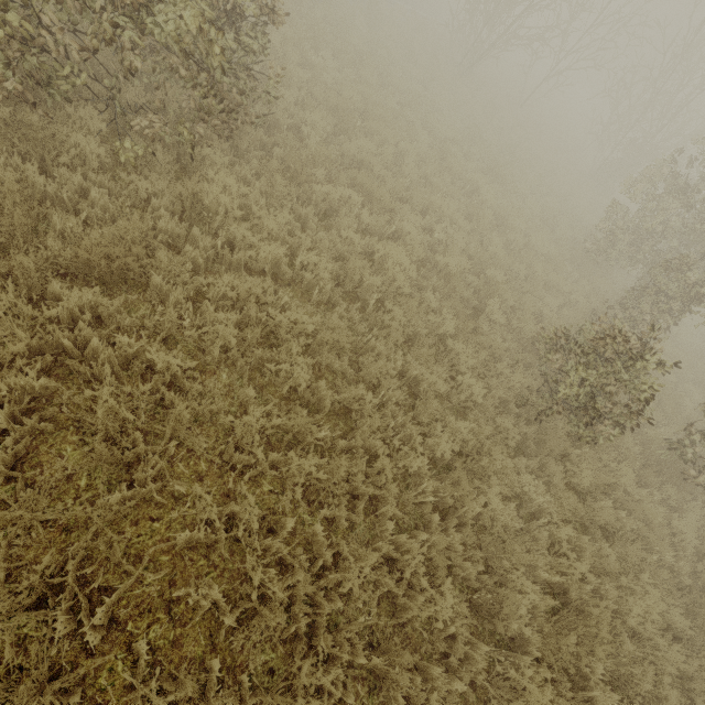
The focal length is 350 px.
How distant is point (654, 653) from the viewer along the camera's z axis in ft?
15.4

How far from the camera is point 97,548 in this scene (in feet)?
9.63

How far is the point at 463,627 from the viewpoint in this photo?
370 centimetres

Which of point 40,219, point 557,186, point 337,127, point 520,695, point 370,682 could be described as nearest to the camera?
point 370,682

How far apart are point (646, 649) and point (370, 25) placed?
20496mm

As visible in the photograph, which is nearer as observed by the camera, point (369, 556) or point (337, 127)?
point (369, 556)

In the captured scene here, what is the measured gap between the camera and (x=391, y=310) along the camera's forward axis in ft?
19.6

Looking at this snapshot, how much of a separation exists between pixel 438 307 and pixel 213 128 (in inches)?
200

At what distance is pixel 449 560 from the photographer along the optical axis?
4426 millimetres

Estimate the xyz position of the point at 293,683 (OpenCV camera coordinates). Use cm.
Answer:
(-47, 262, 279)

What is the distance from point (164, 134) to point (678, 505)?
38.6 feet

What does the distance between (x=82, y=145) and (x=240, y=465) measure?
14.1ft

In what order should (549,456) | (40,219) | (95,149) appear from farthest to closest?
(549,456) > (95,149) > (40,219)

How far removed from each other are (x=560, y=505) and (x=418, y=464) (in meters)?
2.90

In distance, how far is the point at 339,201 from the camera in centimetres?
696

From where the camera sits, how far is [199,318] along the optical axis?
4242 mm

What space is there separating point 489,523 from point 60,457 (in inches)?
189

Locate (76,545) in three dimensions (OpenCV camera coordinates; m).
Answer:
(-2.12, 1.48, 2.70)

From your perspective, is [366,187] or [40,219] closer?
[40,219]

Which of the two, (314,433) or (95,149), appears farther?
(95,149)

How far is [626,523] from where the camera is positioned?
19.6 ft

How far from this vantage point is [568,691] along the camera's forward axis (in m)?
4.12

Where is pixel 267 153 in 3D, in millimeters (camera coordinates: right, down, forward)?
(-1669, -3887, 6891)
